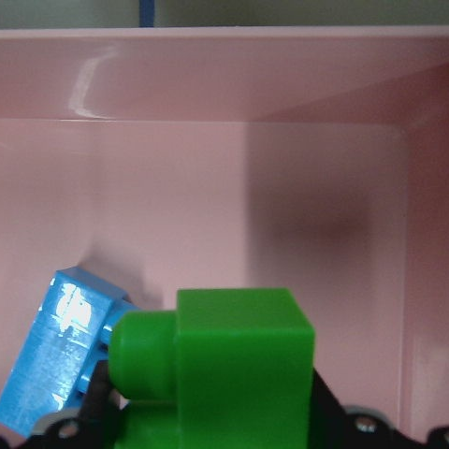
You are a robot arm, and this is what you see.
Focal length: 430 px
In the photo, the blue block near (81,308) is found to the left of the gripper.
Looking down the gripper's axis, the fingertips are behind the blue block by 84 mm.
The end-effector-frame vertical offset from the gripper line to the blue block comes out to 4 mm up.
